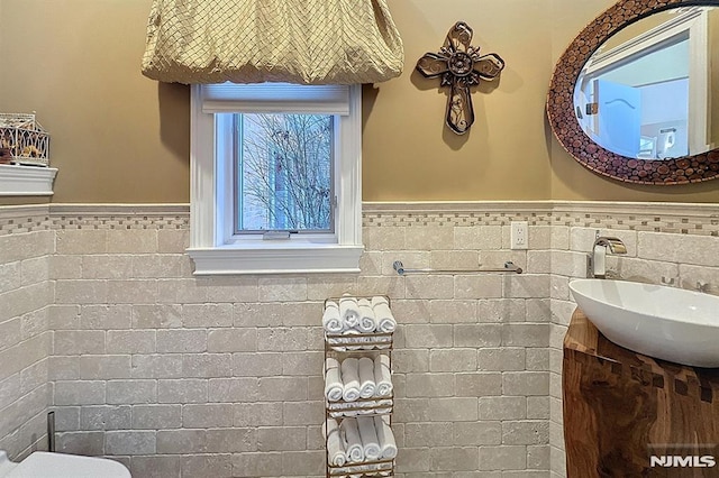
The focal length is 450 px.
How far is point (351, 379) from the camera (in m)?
1.680
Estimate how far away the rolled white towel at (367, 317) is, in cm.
164.6
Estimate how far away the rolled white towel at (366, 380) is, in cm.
168.3
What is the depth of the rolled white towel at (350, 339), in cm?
165.8
